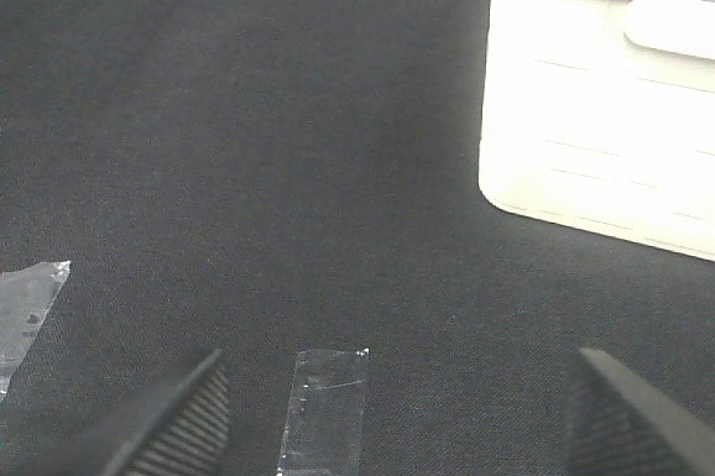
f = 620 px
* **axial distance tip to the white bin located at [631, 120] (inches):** 9.6
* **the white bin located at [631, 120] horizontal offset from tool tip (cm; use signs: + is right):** +13.7
